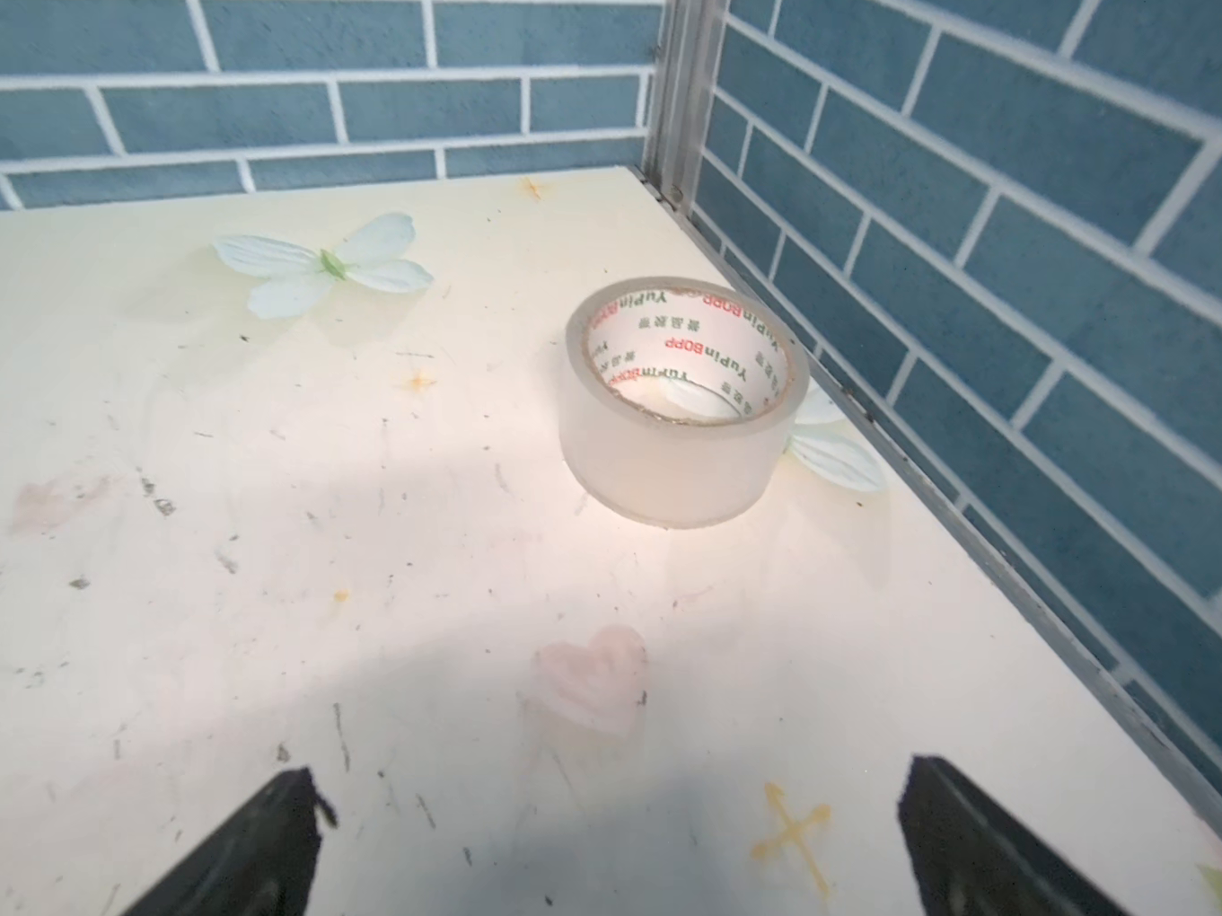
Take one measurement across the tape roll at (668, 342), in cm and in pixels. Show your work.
Real size ≈ 10.1 cm
Opposite edges: (675, 526), (691, 280)
Size in the image = √((691 - 675)² + (526 - 280)²) = 247 px
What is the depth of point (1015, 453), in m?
0.280
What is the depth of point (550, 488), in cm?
24.1
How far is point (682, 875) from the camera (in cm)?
15.8
